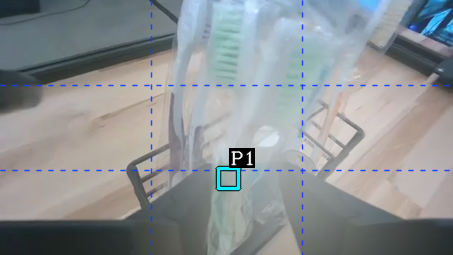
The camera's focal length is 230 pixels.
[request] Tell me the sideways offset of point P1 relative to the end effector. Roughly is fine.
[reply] left: 10 mm
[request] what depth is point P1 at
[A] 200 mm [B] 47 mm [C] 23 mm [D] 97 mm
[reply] [D] 97 mm
